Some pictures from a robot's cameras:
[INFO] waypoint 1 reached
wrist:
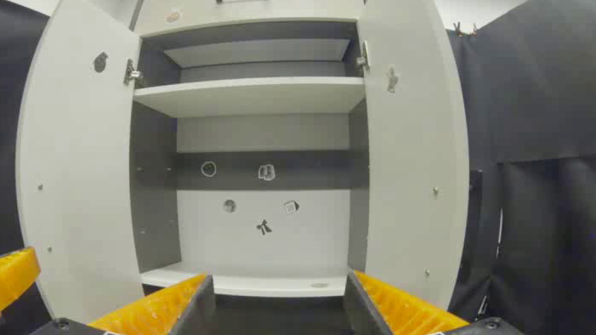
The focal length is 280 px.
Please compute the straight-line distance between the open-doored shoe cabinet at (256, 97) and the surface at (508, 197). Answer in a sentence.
The actual distance between the open-doored shoe cabinet at (256, 97) and the surface at (508, 197) is close to 110.6 centimetres.
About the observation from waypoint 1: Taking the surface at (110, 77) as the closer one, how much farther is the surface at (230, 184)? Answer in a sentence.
Taking the surface at (110, 77) as the reference, the surface at (230, 184) is farther away by 35.6 centimetres.
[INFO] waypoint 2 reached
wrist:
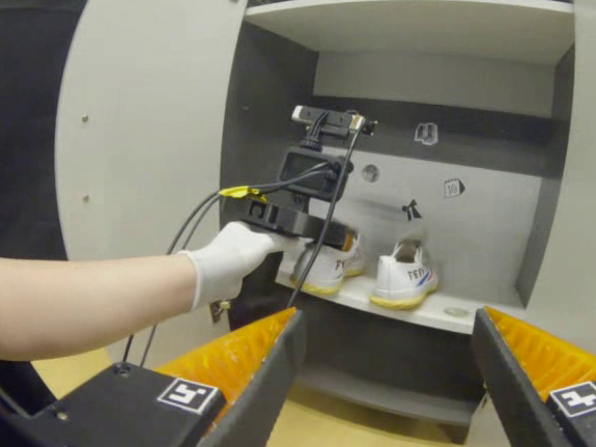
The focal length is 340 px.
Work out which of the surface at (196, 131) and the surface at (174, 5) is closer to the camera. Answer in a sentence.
Looking at the surface at (196, 131) and the surface at (174, 5), the camera sits closer to the surface at (174, 5).
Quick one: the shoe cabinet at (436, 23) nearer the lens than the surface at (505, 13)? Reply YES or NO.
NO
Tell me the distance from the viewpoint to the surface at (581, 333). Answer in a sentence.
In this image, the depth of the surface at (581, 333) is roughly 15.0 centimetres.
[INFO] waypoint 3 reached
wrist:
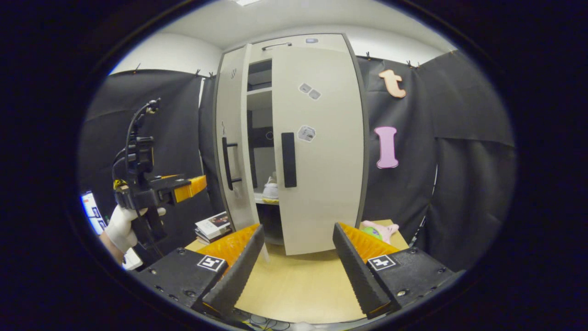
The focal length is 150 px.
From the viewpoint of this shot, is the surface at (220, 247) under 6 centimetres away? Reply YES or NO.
NO
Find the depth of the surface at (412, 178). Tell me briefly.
The surface at (412, 178) sits 82.7 centimetres from the camera.
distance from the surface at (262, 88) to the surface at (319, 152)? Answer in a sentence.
As the crow flies, the surface at (262, 88) to the surface at (319, 152) is 59.0 centimetres.
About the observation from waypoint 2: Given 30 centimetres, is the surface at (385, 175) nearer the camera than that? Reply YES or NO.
NO
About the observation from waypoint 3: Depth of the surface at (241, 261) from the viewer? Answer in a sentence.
The distance from the camera to the surface at (241, 261) is 7.9 centimetres.
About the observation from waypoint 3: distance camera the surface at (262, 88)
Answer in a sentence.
The surface at (262, 88) appears at a camera distance of 67.5 centimetres.
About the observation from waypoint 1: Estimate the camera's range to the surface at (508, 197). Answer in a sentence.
The range from the camera to the surface at (508, 197) is 90.6 centimetres.
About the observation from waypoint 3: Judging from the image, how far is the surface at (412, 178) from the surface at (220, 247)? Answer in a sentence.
As the crow flies, the surface at (412, 178) to the surface at (220, 247) is 117.7 centimetres.
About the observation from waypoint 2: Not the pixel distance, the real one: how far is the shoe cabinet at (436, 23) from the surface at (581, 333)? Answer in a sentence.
In the real scene, the shoe cabinet at (436, 23) and the surface at (581, 333) are separated by 46.5 centimetres, point to point.
